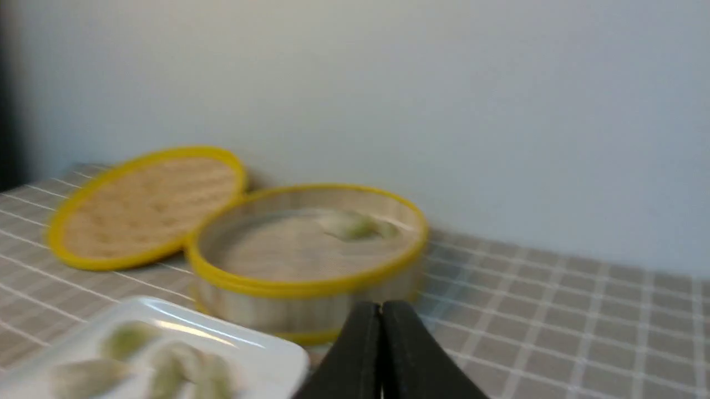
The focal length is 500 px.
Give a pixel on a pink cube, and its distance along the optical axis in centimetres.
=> pink cube not visible
Estimate depth: the basket at column 304, row 287. [centimetres] A rough figure will do.
=> 37
How much more depth does the point at column 209, row 191 have than the point at column 508, row 30 (centimetres)? A rough figure will do.
=> 12
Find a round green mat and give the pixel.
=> round green mat not found
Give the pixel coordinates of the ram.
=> not in view
